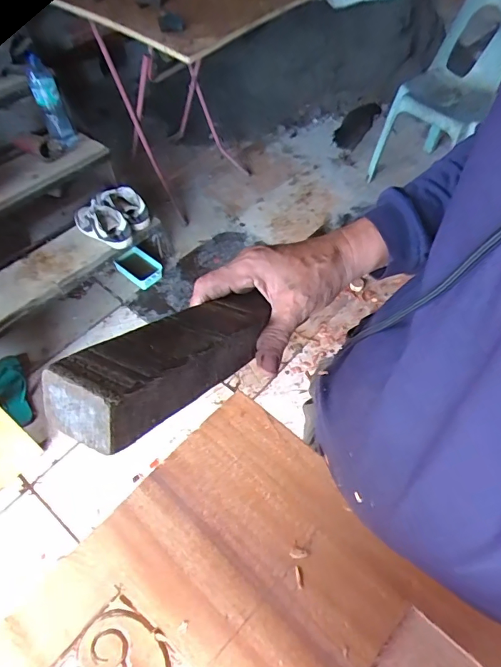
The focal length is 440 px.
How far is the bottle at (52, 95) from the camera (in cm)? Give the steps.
Endpoints: (30, 52), (69, 149)
True size ≈ 32.3 cm
Size in pixels = sqrt((69 - 30)^2 + (149 - 52)^2) = 105 px
Depth = focal length * true size / size in pixels = 440 * 32.3 / 105 = 135.4 cm
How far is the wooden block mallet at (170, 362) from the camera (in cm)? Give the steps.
Endpoints: (50, 420), (271, 310)
True size ≈ 17.7 cm
Size in pixels = sqrt((271 - 50)^2 + (420 - 310)^2) = 247 px
Depth = focal length * true size / size in pixels = 440 * 17.7 / 247 = 31.5 cm
